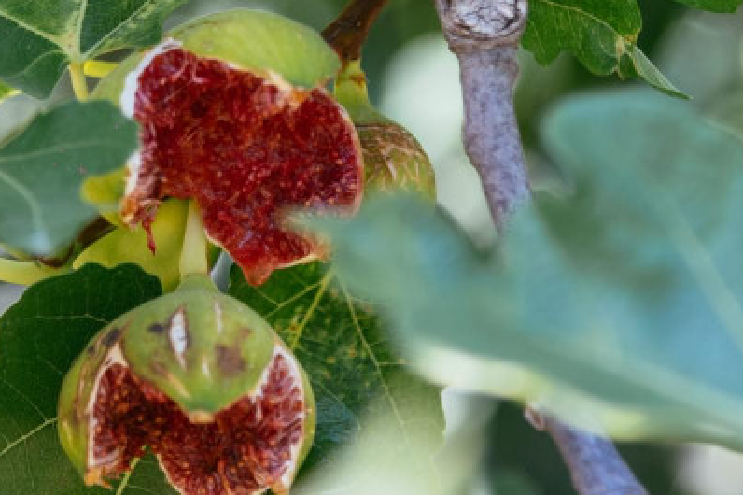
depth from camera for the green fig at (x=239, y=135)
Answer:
From where the picture was taken, the green fig at (x=239, y=135) is about 50.9 centimetres away.
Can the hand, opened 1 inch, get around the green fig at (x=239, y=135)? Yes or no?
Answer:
No
